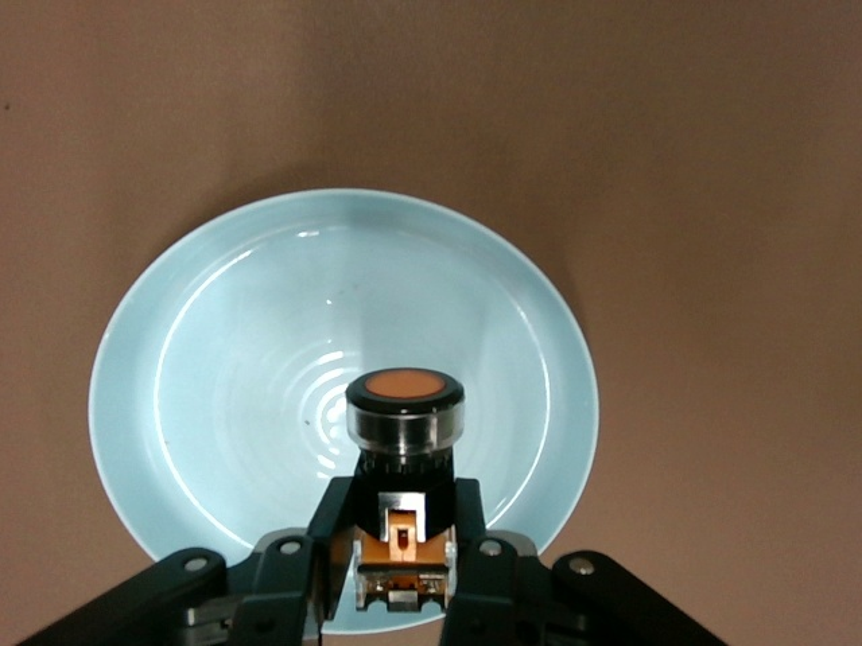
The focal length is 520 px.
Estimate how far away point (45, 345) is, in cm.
19.3
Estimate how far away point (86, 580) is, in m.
0.228
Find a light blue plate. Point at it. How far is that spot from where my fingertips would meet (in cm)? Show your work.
Where the fingertips would meet: at (402, 526), depth ≈ 16.4 cm
Light blue plate: at (232, 350), depth ≈ 19.4 cm
Ahead = object depth − fingertip depth = 19.4 − 16.4 = 3.0 cm
Right of the fingertips ≈ -6.5 cm
Down from the fingertips ≈ -5.4 cm
Straight-line distance = √(ahead² + right² + down²) = √(3.0² + (-6.5)² + (-5.4)²) = 9.0 cm
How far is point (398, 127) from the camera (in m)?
0.179
